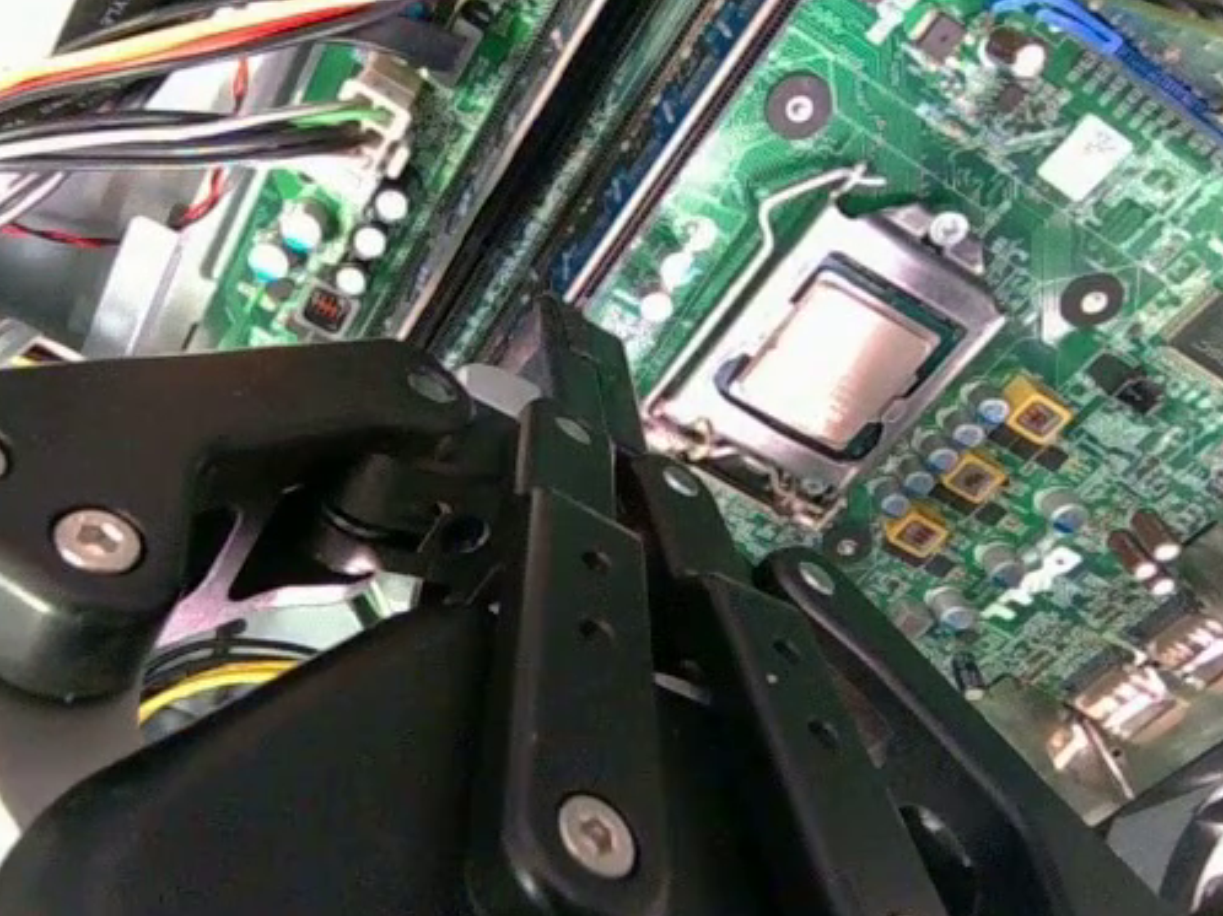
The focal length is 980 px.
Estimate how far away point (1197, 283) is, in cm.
19.2
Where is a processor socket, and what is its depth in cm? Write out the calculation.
Location: (814, 372)
Edges: (719, 472), (926, 245)
Size in pixels = sqrt((926 - 719)^2 + (472 - 245)^2) = 307 px
Real size ≈ 6.4 cm
Distance from the camera = focal length * real size / size in pixels = 980 * 6.4 / 307 = 20.4 cm
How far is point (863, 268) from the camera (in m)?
0.189
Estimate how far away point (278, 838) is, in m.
0.062
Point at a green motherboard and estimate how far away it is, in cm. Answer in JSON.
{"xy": [931, 281], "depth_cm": 18.9}
